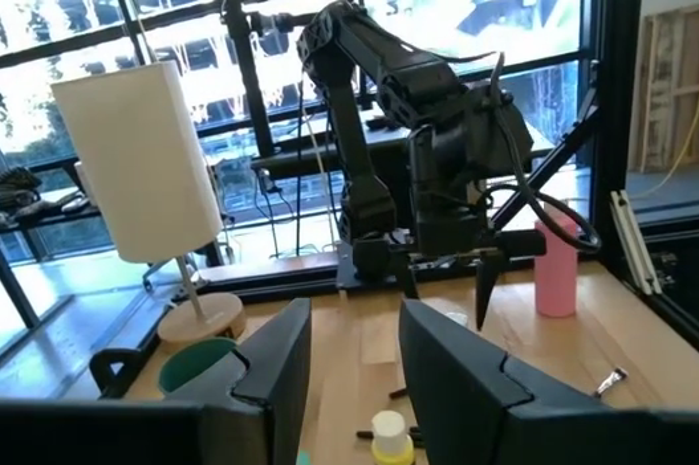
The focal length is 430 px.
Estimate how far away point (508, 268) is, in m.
0.692
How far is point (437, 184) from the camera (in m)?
0.423
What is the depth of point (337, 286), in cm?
72.6
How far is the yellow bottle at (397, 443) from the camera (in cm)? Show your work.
True span: about 3.3 cm
Edges: (372, 443), (413, 443)
Span in the image = 413 - 372 = 41 px
Distance = focal length * true span / span in the image = 430 * 3.3 / 41 = 34.6 cm
